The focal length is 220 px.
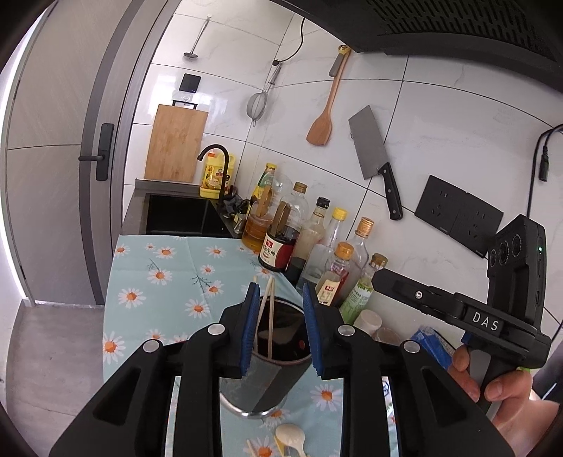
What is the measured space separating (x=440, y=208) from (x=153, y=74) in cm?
116.2

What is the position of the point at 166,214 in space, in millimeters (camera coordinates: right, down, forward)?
(-559, -101, 941)

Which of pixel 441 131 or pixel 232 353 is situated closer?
pixel 232 353

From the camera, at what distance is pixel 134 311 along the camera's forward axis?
0.328 m

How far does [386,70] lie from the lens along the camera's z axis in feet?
1.304

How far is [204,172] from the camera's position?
99.8cm

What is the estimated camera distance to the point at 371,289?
1.355 ft

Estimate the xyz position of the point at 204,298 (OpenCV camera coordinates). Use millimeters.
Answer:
(-172, 138, 441)

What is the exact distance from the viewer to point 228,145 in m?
1.029

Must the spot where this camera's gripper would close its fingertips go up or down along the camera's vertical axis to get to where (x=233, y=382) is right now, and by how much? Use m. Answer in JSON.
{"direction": "down", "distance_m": 0.143}

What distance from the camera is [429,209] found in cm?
34.7

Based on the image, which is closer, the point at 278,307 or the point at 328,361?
the point at 328,361

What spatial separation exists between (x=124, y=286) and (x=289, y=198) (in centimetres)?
47.0

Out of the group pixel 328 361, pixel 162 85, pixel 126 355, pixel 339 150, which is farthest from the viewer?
pixel 162 85

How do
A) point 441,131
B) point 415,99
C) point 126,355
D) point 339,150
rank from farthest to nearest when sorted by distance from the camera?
point 339,150, point 415,99, point 441,131, point 126,355

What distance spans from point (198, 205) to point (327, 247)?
2.440ft

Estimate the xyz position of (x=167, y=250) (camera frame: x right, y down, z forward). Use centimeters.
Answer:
(-32.4, 4.2, 54.9)

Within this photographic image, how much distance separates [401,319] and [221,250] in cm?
52.8

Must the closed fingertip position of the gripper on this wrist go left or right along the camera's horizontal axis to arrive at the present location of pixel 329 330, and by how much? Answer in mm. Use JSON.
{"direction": "right", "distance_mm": 19}

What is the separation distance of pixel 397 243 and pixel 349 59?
0.577 m

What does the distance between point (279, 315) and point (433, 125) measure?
0.462m

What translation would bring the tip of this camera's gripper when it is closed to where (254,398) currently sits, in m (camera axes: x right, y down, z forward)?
(-0.034, 0.167, 0.081)

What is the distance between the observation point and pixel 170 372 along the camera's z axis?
0.212ft

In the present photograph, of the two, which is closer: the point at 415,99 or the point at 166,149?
the point at 415,99

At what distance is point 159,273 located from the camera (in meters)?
0.453

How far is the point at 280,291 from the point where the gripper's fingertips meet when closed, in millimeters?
438

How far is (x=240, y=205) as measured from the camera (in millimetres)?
900
